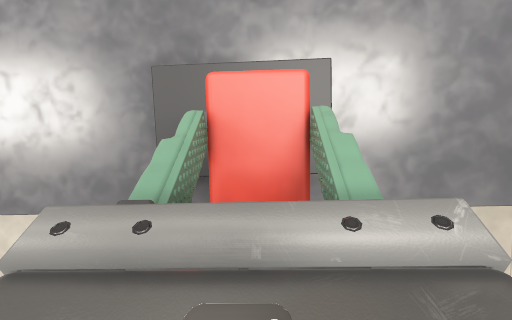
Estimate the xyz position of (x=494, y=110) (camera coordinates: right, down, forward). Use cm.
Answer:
(29.4, -6.1, 37.0)

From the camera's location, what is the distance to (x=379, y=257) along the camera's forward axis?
63mm

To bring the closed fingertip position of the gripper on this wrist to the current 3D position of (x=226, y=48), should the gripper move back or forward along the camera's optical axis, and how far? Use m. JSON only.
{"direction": "forward", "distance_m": 0.216}

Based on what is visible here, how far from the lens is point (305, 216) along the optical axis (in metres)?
0.073

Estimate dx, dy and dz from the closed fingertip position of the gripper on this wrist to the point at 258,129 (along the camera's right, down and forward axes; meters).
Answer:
(0.000, 0.003, -0.004)

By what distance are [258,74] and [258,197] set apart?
0.214 feet

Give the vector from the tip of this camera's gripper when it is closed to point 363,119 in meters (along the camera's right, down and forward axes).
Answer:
(0.135, -0.032, 0.216)

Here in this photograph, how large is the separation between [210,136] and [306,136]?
51 mm

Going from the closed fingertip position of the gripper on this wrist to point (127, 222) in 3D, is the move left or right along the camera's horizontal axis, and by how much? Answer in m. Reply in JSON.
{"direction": "left", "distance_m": 0.033}

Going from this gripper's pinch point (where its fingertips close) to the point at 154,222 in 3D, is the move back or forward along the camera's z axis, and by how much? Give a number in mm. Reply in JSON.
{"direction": "back", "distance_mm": 88}

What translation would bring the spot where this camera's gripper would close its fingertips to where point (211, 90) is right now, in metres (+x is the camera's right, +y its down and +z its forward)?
(-0.025, -0.017, -0.005)

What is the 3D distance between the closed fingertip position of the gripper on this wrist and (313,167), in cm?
22.2

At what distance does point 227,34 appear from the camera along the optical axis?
376 millimetres

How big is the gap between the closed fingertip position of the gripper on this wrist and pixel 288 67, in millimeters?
221

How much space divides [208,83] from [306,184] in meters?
0.075

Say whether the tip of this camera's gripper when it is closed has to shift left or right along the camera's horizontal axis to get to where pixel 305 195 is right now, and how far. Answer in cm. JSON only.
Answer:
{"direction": "right", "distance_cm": 2.6}

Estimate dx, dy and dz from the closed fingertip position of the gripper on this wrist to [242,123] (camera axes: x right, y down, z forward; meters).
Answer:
(-0.008, 0.000, -0.004)

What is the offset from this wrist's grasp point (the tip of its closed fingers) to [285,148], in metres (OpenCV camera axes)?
(0.015, 0.013, -0.003)

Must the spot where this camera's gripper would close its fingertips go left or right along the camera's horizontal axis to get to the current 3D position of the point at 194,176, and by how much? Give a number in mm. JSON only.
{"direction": "left", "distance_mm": 29}

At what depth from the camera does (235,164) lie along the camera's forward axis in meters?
0.162
